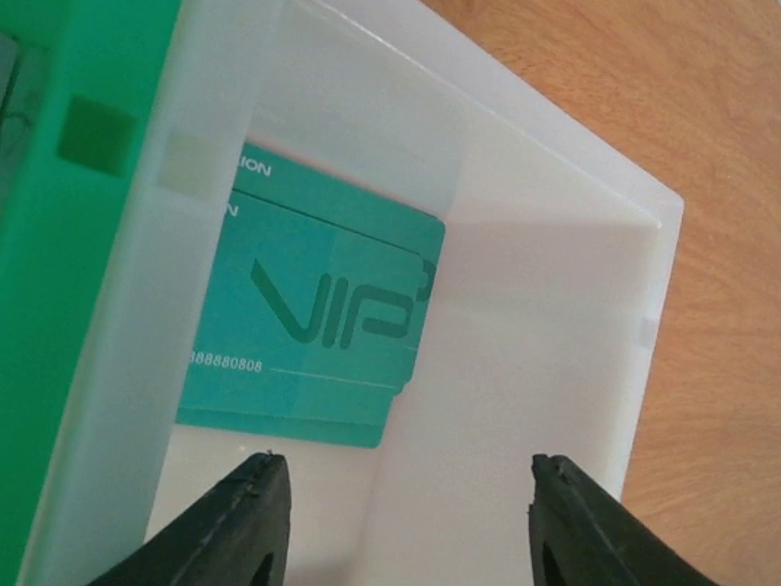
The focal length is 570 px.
Robot, how far are your fingertips from the white bin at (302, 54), in centimeters? A rough figure will do. Estimated at 7 cm.
